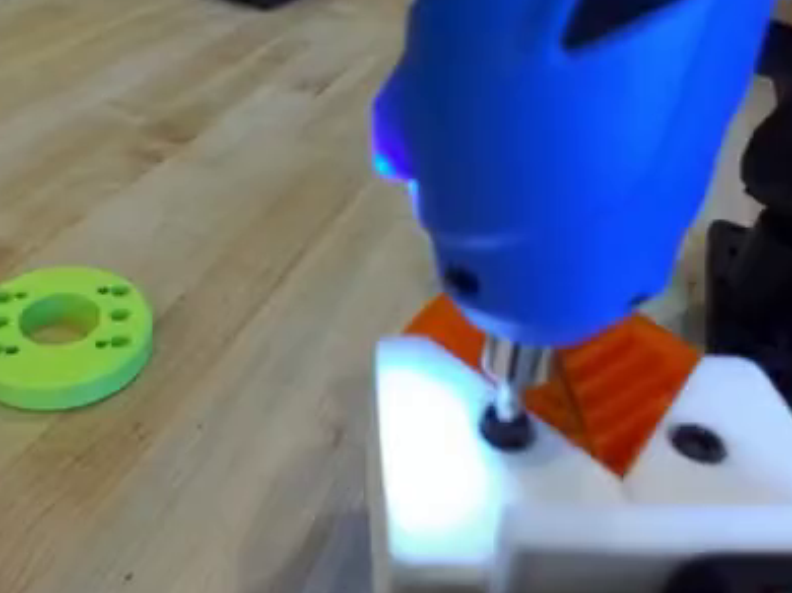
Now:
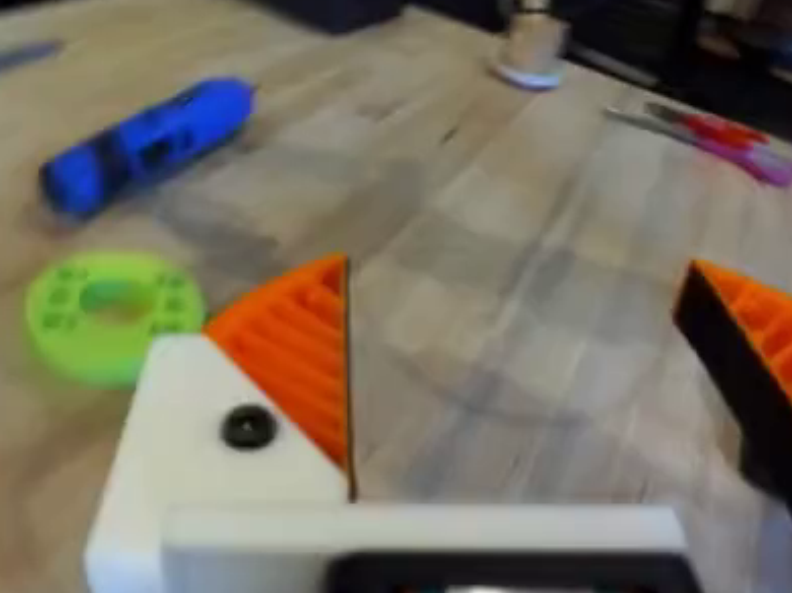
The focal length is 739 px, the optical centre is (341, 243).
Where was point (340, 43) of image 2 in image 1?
[272, 18]
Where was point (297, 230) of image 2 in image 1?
[241, 220]
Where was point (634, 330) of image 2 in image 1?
hidden
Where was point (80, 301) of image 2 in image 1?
[19, 323]
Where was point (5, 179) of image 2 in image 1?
out of view
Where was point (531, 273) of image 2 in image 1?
hidden
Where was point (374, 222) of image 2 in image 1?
[321, 201]
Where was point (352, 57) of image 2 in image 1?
[285, 32]
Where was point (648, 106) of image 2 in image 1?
hidden
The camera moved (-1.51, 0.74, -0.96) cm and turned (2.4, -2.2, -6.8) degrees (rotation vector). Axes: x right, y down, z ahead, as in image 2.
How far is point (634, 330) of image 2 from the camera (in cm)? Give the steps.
In image 1: hidden, so can't triangulate
Depth: about 48.9 cm
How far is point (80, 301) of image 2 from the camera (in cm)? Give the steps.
In image 1: (19, 323)
Lens distortion: small
Without the rotation = (19, 323) rotated by (-2.4, 2.2, 6.8) degrees = (42, 316)
Shift in x = 42 - 80 = -38 px
Pixels from centre = 42 - 341 = -299 px
Depth = (focal length * move right - pixels from centre * move ahead) / shift = (739 * (-1.51) - (-299) * (-0.96)) / (-38) = (-1115.89 - 287.04) / (-38) = -1402.93 / (-38) = 36.9 cm
